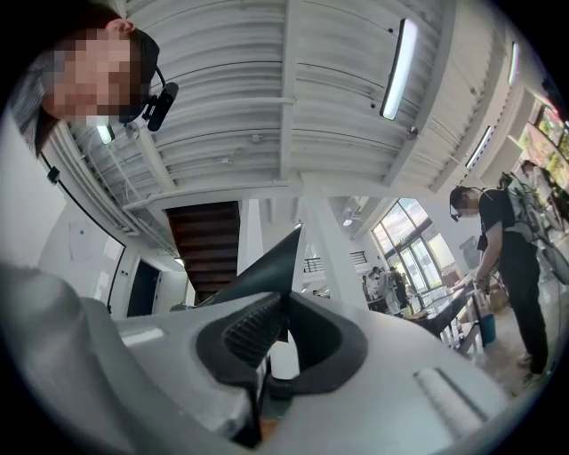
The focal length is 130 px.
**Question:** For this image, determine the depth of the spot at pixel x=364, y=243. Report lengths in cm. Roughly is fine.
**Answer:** 756 centimetres

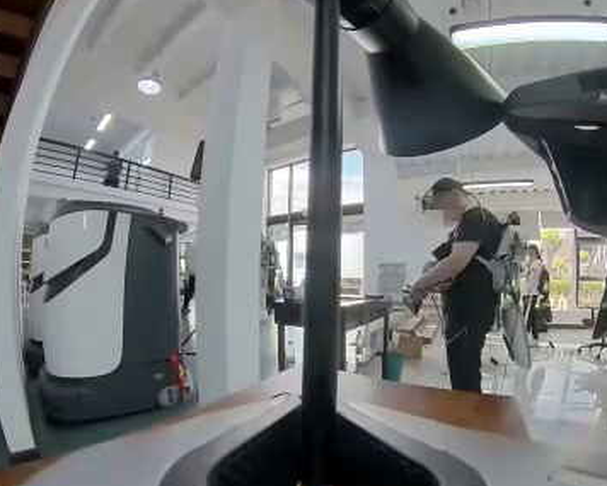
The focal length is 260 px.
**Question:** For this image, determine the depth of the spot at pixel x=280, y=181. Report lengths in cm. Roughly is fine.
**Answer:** 861 centimetres

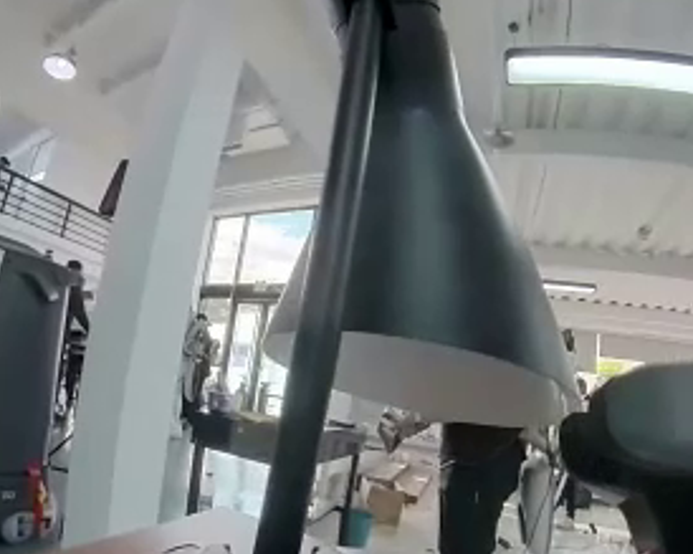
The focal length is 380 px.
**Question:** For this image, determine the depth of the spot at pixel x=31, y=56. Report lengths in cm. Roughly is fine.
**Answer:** 460 centimetres

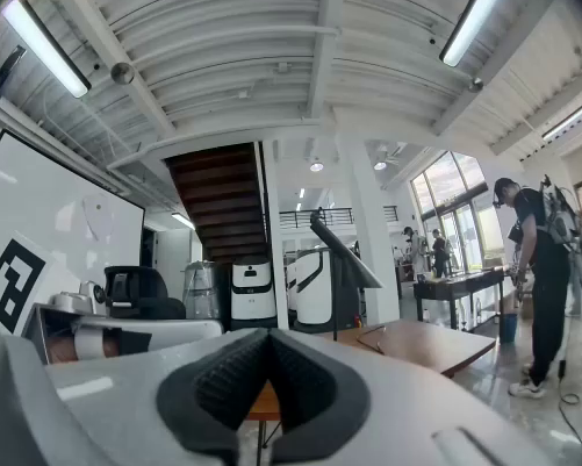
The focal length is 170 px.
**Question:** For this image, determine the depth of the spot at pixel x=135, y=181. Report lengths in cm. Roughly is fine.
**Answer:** 206 centimetres

